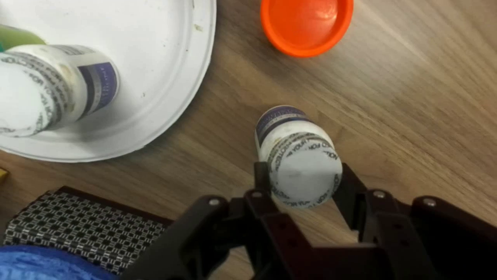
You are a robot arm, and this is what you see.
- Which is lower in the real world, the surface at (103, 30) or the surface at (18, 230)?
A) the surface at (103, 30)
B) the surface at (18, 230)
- A
